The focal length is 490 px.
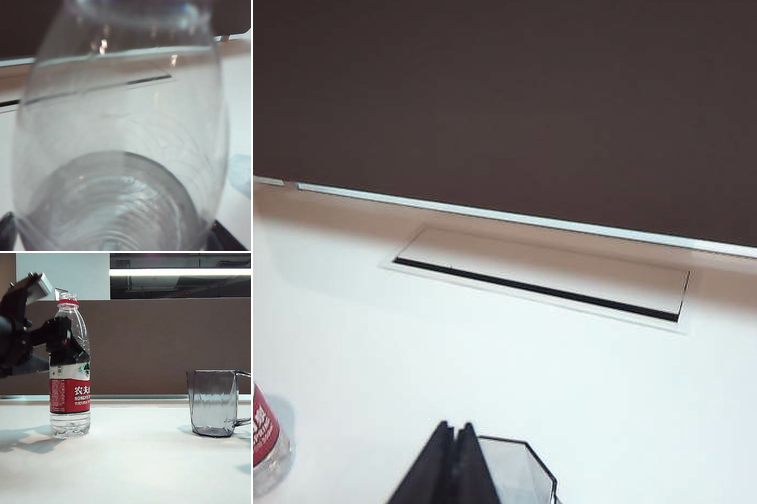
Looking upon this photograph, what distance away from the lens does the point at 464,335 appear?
21.21 inches

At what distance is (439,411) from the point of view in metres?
0.460

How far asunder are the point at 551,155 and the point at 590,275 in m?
0.157

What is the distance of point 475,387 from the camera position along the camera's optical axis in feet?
1.571

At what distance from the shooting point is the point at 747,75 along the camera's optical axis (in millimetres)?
471

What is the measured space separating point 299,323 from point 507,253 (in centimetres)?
27.0

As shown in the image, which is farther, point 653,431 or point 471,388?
point 471,388

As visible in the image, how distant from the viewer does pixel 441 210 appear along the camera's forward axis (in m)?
0.768

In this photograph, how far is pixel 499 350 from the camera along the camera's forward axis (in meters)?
0.516

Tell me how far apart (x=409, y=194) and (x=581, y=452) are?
48.3 centimetres

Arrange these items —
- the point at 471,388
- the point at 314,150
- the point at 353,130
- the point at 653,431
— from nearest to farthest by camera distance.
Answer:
the point at 653,431 → the point at 471,388 → the point at 353,130 → the point at 314,150

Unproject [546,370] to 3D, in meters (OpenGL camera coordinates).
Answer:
(0.041, -0.117, -0.488)

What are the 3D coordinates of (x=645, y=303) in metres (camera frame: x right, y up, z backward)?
(0.158, -0.058, -0.553)

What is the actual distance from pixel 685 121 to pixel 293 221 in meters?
0.596

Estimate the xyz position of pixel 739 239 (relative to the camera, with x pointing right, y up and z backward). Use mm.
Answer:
(278, 15, -585)

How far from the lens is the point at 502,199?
0.692 m

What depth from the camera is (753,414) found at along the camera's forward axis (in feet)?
1.403

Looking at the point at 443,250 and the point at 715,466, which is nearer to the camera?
the point at 715,466

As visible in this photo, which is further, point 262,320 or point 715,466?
point 262,320

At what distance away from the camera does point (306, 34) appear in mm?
647

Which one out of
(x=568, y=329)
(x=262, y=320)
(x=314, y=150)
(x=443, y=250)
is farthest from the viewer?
(x=314, y=150)

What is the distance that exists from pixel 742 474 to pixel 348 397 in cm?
35.2

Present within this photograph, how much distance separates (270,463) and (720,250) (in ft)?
1.748
